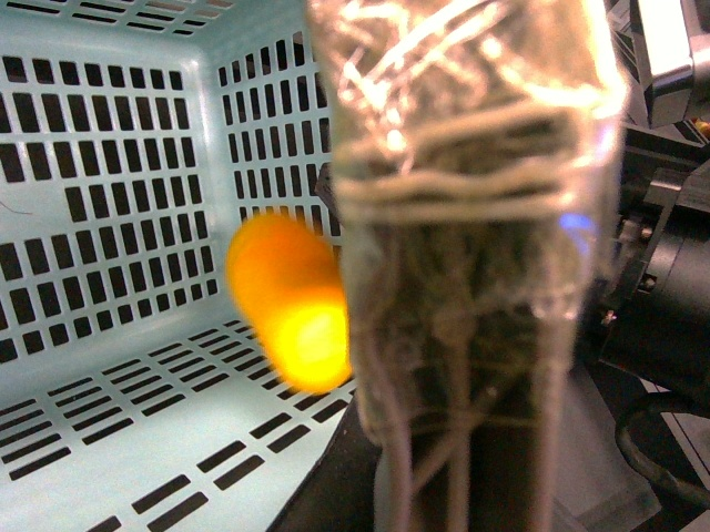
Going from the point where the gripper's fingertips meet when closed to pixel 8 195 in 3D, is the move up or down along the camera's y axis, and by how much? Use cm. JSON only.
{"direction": "up", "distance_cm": 6.3}

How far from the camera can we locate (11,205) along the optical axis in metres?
0.256

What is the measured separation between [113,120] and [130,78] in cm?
3.0

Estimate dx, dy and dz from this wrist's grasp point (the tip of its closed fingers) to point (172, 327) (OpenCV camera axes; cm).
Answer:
(-14.6, 2.3, 22.7)

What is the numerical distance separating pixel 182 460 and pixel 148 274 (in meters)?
0.151

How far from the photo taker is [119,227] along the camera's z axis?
29.9 cm

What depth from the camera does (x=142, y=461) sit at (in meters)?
0.214

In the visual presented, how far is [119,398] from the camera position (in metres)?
0.261

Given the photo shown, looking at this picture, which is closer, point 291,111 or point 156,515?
point 156,515

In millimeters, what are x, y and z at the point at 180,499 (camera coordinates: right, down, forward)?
(-77, 100, 194)

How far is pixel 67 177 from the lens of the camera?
0.273m

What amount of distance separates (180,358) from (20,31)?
0.210 m

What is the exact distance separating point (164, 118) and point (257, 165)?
2.88 inches

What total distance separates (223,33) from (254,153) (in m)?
0.080

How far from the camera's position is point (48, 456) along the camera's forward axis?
220 mm

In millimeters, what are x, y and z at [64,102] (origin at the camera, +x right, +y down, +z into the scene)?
(-175, -103, 265)

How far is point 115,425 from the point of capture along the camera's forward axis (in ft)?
0.785

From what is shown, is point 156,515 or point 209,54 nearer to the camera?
point 156,515

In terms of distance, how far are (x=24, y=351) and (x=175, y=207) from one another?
0.132 metres

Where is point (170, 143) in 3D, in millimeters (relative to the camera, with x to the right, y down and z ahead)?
(-132, -92, 315)

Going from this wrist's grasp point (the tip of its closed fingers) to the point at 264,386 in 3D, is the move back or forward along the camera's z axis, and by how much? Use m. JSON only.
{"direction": "forward", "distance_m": 0.160}

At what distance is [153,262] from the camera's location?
1.046 ft

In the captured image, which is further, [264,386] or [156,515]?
[264,386]

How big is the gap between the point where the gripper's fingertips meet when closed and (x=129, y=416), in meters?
0.207

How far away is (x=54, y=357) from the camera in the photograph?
0.280 m
